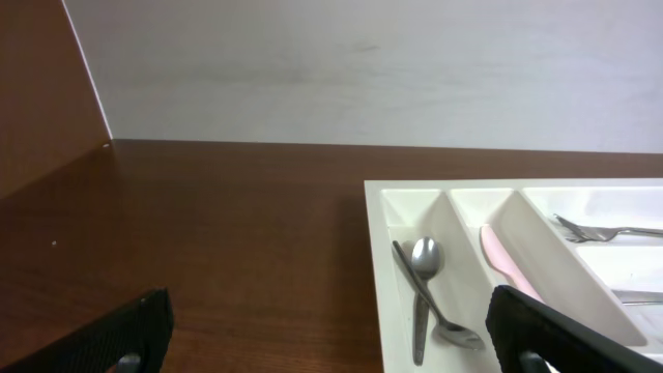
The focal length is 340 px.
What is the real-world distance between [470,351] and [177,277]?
0.282 m

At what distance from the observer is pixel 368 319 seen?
0.292 metres

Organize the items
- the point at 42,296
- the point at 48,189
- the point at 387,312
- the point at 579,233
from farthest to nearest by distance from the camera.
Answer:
1. the point at 48,189
2. the point at 579,233
3. the point at 42,296
4. the point at 387,312

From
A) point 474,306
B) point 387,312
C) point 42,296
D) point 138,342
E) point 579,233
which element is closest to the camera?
point 138,342

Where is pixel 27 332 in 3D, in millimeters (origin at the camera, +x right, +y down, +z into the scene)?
(-266, 126, 290)

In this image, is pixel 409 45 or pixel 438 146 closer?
pixel 409 45

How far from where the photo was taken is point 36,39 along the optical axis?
0.538 meters

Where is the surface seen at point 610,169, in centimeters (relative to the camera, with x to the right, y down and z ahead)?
(43.1, -2.8, 51.6)

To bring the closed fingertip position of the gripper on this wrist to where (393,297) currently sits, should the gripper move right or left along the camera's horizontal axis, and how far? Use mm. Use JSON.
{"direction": "right", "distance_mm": 45}

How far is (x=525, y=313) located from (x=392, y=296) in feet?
0.574

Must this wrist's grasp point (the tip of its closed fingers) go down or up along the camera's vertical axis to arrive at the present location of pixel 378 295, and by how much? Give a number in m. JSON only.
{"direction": "down", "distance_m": 0.046}

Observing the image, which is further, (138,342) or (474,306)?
(474,306)

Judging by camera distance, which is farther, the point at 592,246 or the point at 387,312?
the point at 592,246

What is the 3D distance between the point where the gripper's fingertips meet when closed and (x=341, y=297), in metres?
0.229

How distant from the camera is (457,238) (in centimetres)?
33.6

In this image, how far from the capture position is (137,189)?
0.507 meters

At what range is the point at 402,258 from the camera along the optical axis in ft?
1.149

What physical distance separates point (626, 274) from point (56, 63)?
2.799ft

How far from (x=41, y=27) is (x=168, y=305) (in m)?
0.691

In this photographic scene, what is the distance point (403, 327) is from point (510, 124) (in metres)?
0.476

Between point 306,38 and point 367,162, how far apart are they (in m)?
0.225

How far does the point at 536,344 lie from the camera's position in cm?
7.5

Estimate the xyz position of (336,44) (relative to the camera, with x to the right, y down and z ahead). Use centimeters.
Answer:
(0.5, -23.4, 54.7)

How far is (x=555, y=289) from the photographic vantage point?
0.304m

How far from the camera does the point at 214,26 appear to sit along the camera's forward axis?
21.98 inches

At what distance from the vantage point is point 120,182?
52.5cm

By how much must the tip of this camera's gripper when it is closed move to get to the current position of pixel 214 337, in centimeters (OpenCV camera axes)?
(-9.8, 9.2, 18.5)
